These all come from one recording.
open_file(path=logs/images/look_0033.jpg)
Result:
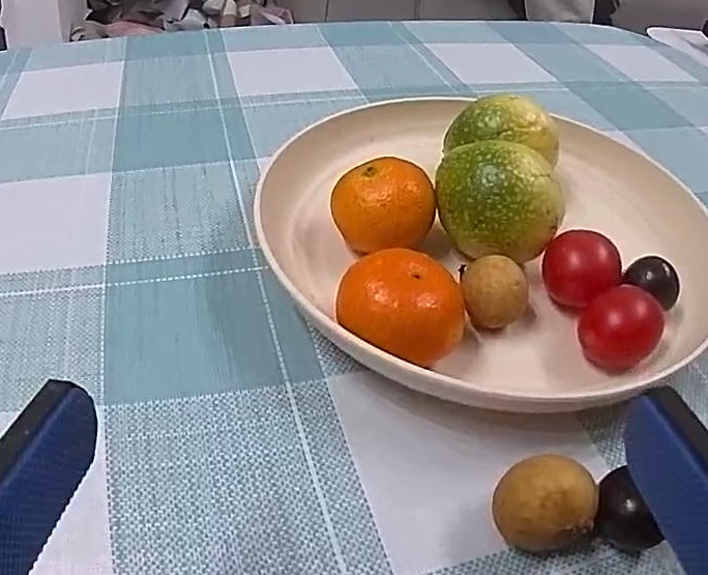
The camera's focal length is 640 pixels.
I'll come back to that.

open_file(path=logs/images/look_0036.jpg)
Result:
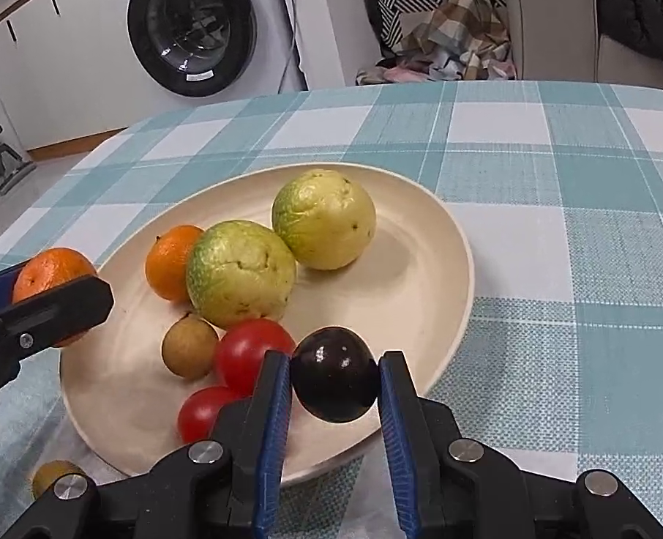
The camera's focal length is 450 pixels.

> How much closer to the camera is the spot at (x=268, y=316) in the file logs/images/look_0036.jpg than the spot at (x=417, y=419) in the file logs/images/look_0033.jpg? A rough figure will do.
45 mm.
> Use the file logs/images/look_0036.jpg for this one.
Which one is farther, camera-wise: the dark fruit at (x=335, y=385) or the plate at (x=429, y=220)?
The plate.
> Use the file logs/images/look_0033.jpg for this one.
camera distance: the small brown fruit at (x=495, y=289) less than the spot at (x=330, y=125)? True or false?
True.
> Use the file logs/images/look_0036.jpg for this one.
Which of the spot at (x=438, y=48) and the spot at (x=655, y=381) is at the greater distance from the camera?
The spot at (x=438, y=48).
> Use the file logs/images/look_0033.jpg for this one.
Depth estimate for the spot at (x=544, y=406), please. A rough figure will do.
212 mm.
